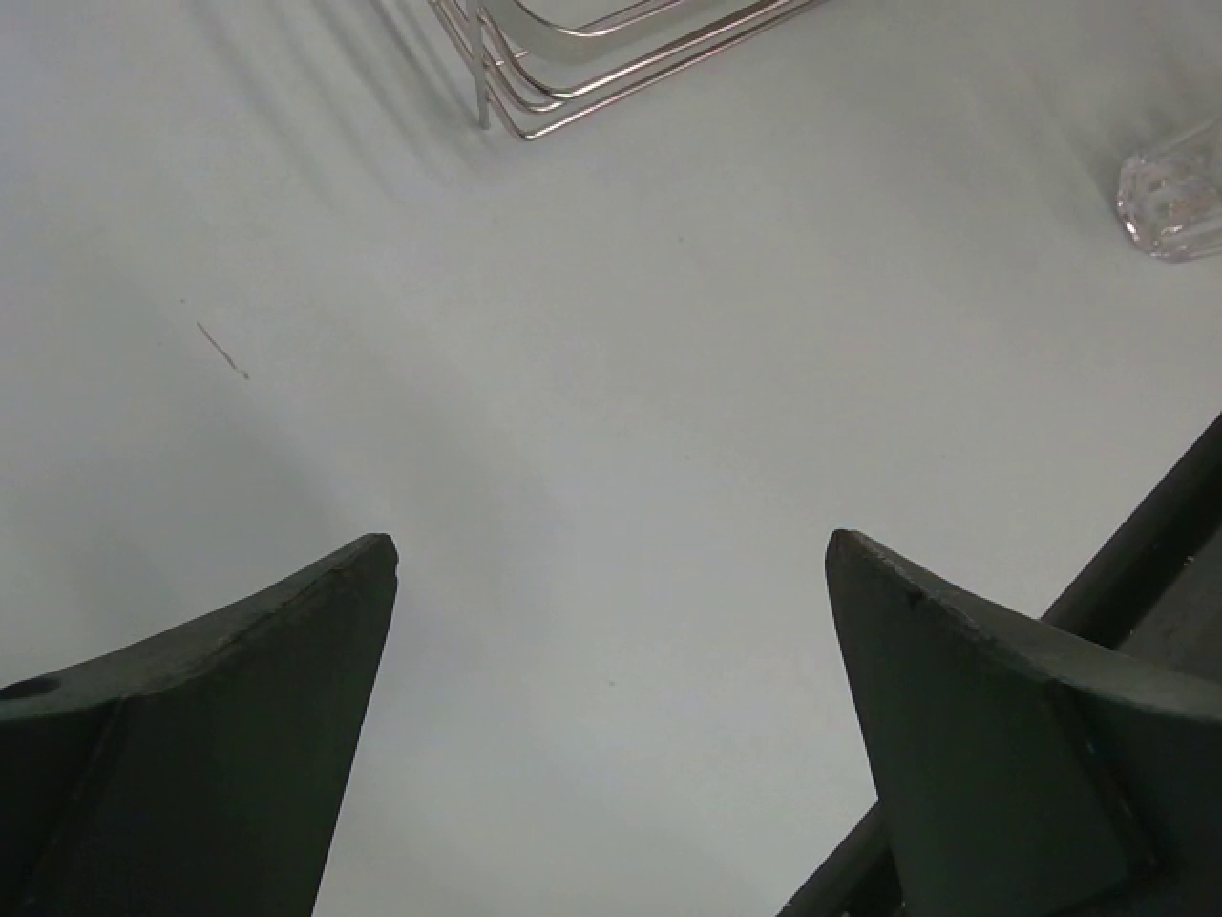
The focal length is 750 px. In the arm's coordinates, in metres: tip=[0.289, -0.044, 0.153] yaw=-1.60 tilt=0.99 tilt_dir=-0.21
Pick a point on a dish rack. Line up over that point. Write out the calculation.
Dish rack: at (621, 52)
Spot straight below the gripper: (513, 543)
Gap right in the picture: about 0.042 m
Gap up in the picture: about 0.205 m
Picture right, in the arm's axes = (cos(yaw), sin(yaw)) = (cos(-1.60), sin(-1.60)) = (-0.029, -1.000)
Picture up, in the arm's axes = (-sin(yaw), cos(yaw)) = (1.000, -0.029)
Move = gap right * picture right + gap up * picture up = 0.042 * (-0.029, -1.000) + 0.205 * (1.000, -0.029) = (0.204, -0.048) m
Target = tip + move = (0.289, -0.044) + (0.204, -0.048) = (0.493, -0.092) m
Distance to move = sqrt(0.204^2 + (-0.048)^2) = 0.210 m
Lined up to begin with (within 0.02 m)? 0.210 >= 0.02, so no
